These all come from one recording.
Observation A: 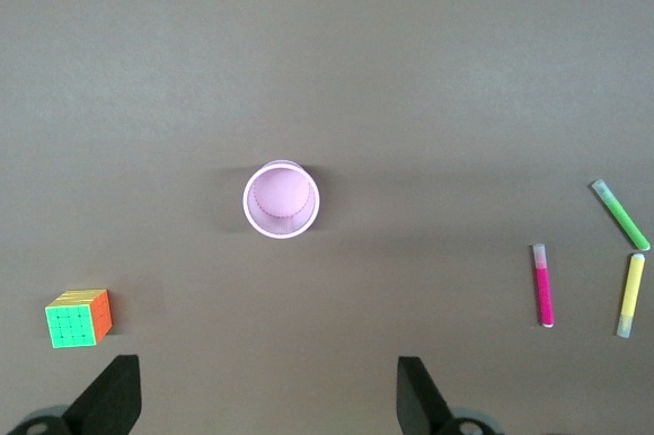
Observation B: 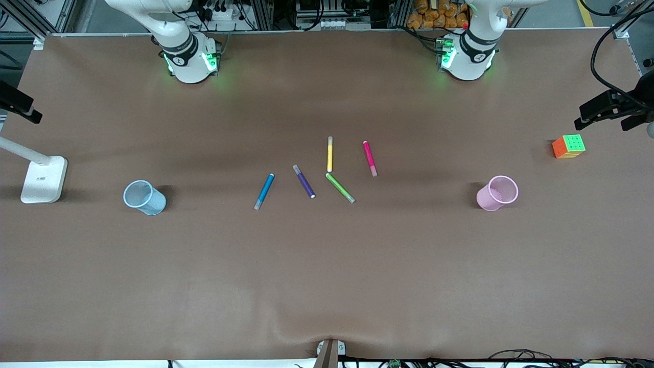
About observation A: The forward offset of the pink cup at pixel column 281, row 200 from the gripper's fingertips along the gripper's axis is 44 centimeters.
